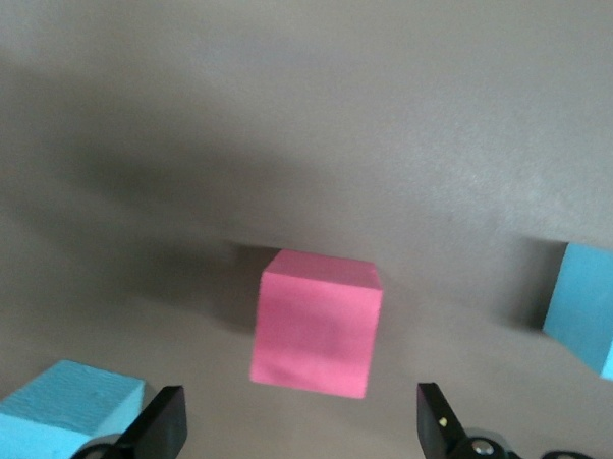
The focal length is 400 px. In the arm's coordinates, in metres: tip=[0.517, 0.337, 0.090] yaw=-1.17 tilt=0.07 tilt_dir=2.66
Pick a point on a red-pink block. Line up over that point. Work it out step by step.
Red-pink block: at (317, 324)
Where the gripper would land: (310, 351)
Gap right in the image ~ 0.003 m
Gap up in the image ~ 0.015 m
Image right, in the arm's axes = (cos(yaw), sin(yaw)) = (cos(-1.17), sin(-1.17)) = (0.390, -0.921)
Image up, in the arm's axes = (-sin(yaw), cos(yaw)) = (0.921, 0.390)
Move = gap right * image right + gap up * image up = 0.003 * (0.390, -0.921) + 0.015 * (0.921, 0.390) = (0.015, 0.003) m
Goal = tip + move = (0.517, 0.337) + (0.015, 0.003) = (0.532, 0.340) m
Distance to move = sqrt(0.015**2 + 0.003**2) = 0.015 m
Lined up already (within 0.02 m)? 0.015 < 0.02, so yes
